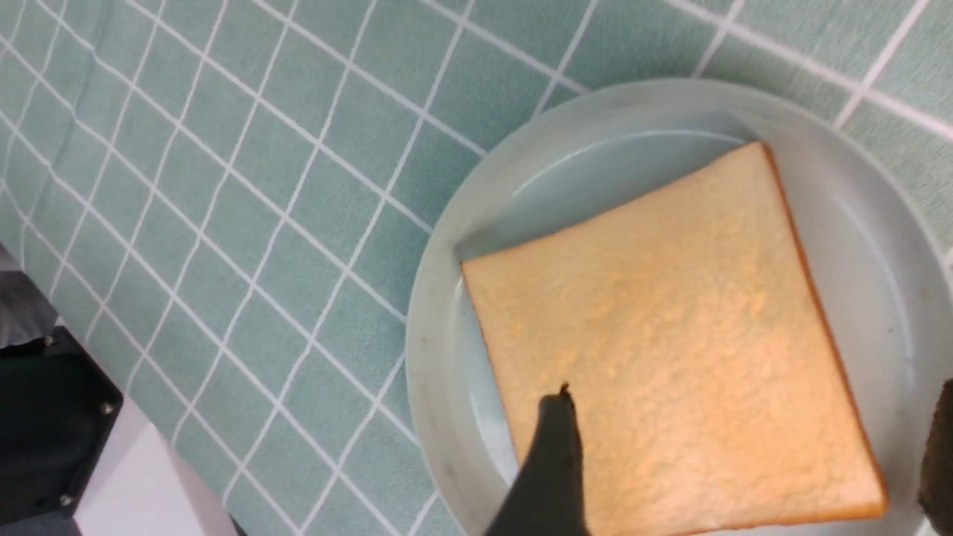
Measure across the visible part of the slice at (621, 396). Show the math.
True size ≈ 11.3 cm
Opposite edges: (512, 434), (826, 326)
Size in pixels = √((826 - 512)² + (434 - 326)²) = 332 px
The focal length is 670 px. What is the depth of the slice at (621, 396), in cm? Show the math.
Depth = focal length · true size / size in pixels = 670 · 11.3 / 332 = 22.8 cm
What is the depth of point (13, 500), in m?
0.40
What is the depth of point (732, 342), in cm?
21.0
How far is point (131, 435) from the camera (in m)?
0.43
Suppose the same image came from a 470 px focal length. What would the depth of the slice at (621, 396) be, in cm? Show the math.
Depth = focal length · true size / size in pixels = 470 · 11.3 / 332 = 16.0 cm
